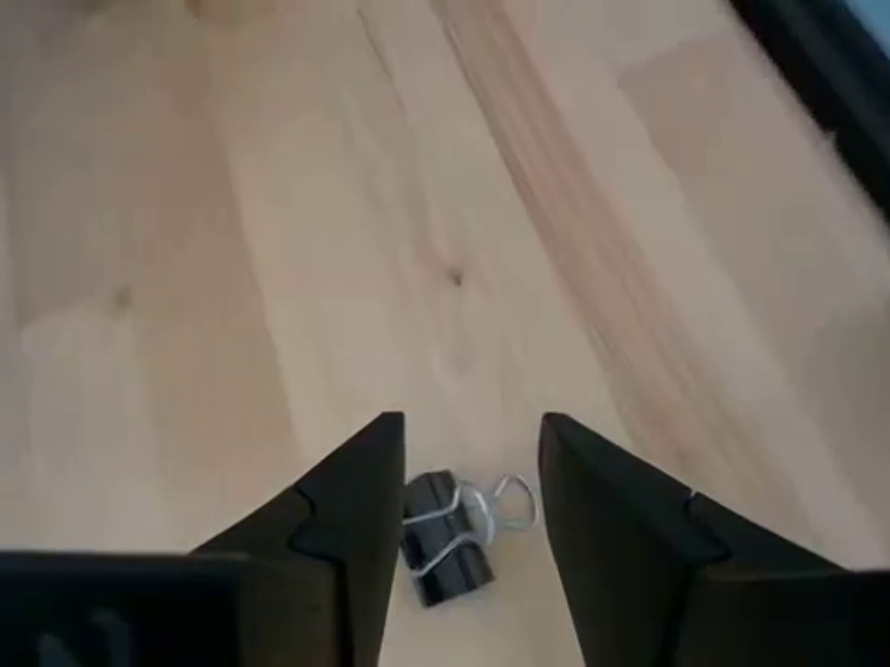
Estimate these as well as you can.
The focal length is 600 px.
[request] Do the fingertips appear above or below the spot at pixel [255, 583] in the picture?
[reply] above
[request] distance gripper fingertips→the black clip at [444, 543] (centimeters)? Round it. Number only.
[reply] 7
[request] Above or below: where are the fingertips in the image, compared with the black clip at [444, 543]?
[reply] above
